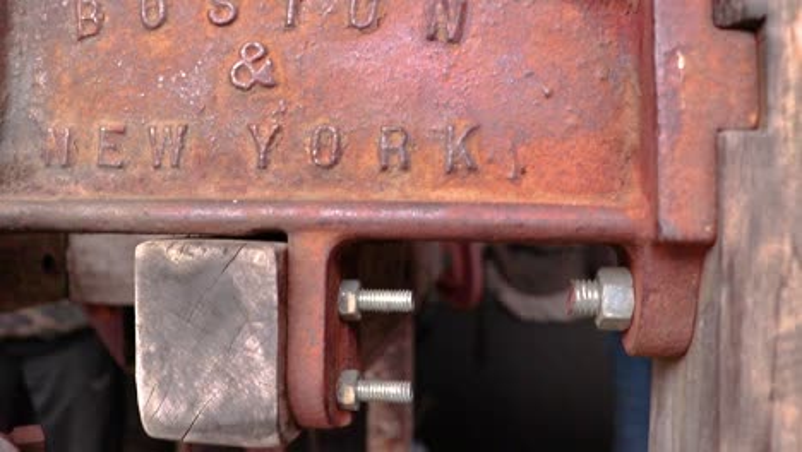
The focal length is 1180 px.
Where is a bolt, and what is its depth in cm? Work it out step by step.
Position in the image: (371, 391)
Edges: (338, 389), (413, 396)
Apparent size = √((413 - 338)² + (396 - 389)²) = 75 px
Physical size ≈ 4.0 cm
Distance from the camera = focal length × physical size / apparent size = 1180 × 4.0 / 75 = 62.9 cm
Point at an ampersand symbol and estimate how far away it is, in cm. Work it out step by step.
Position in the image: (252, 67)
Edges: (247, 89), (259, 43)
Apparent size = √((259 - 247)² + (89 - 43)²) = 48 px
Physical size ≈ 2.6 cm
Distance from the camera = focal length × physical size / apparent size = 1180 × 2.6 / 48 = 63.9 cm
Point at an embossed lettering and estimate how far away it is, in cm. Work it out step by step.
Position in the image: (458, 149)
Edges: (453, 172), (454, 127)
Apparent size = √((454 - 453)² + (172 - 127)²) = 45 px
Physical size ≈ 2.3 cm
Distance from the camera = focal length × physical size / apparent size = 1180 × 2.3 / 45 = 60.3 cm
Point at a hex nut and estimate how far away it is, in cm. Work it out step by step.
Position in the image: (616, 300)
Edges: (614, 329), (616, 269)
Apparent size = √((616 - 614)² + (329 - 269)²) = 60 px
Physical size ≈ 3.1 cm
Distance from the camera = focal length × physical size / apparent size = 1180 × 3.1 / 60 = 61.0 cm
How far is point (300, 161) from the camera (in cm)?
62.5
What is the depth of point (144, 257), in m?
0.61
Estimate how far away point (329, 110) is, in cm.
62.4
